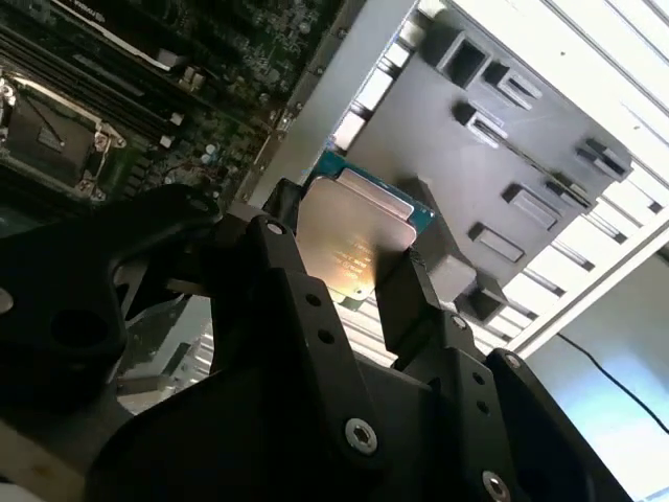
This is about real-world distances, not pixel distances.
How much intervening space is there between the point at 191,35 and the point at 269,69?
58 mm

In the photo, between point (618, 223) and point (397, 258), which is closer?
point (397, 258)

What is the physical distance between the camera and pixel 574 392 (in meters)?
1.812

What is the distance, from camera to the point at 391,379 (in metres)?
0.087

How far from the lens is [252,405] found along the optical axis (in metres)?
0.070

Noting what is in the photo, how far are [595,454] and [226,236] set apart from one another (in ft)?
0.328

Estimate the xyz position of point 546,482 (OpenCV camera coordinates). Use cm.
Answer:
(4.6, 5.0, 8.8)

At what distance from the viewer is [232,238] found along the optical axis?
11.0 centimetres

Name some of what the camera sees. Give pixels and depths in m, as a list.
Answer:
- cpu (350, 235): 0.139 m

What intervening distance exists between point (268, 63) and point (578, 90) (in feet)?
0.838

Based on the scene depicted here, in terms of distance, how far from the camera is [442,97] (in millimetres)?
334

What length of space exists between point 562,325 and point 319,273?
424mm

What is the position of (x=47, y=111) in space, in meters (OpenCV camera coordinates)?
(-0.222, -0.108, 0.317)

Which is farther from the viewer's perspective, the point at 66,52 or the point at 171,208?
the point at 66,52

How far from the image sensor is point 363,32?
0.160 meters

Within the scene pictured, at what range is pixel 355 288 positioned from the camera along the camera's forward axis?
152 mm

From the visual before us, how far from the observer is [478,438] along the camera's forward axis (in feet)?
0.243

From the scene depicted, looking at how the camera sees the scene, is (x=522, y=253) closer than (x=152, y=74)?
No
